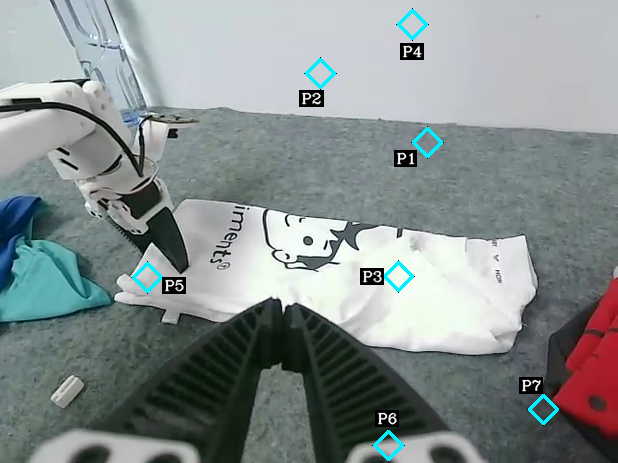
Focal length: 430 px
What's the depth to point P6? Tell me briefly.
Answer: 75 mm or so.
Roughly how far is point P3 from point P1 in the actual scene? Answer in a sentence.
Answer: It comes to 230 mm.
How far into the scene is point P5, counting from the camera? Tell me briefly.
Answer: Approximately 408 mm.
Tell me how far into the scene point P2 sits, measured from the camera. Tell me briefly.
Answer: Around 581 mm.
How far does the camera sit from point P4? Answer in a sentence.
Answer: Its depth is about 508 mm.
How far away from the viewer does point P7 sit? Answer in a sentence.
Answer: The depth is 288 mm.
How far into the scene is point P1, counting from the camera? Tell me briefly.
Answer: Roughly 538 mm.
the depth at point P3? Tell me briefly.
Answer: Estimated at 375 mm.
